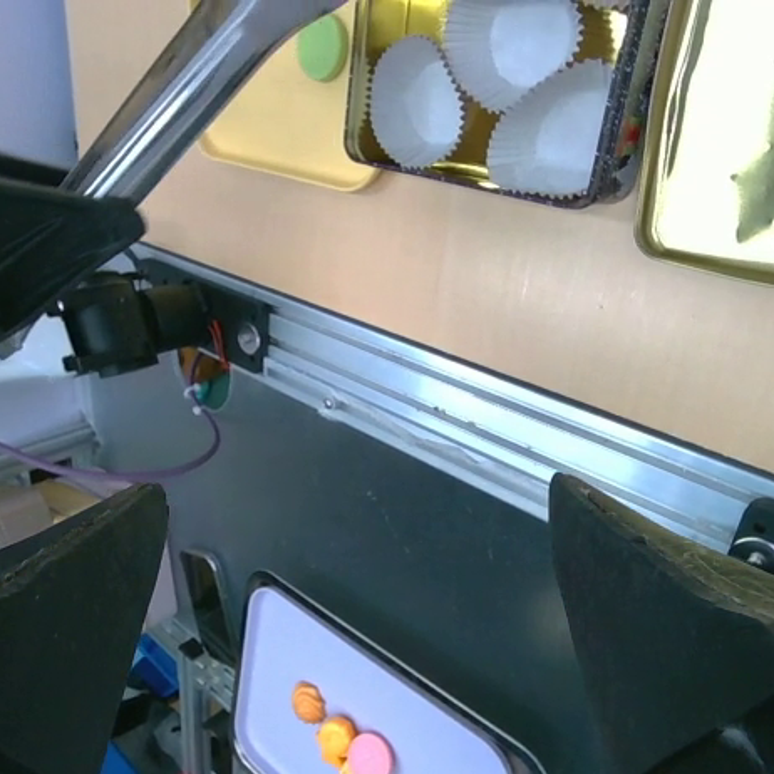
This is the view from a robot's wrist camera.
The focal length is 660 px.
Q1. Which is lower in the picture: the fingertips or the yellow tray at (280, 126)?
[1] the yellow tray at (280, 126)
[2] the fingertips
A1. [2] the fingertips

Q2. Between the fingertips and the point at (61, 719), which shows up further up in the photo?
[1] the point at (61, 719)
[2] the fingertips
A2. [2] the fingertips

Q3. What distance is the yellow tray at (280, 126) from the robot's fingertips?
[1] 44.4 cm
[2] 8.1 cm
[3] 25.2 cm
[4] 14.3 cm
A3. [1] 44.4 cm

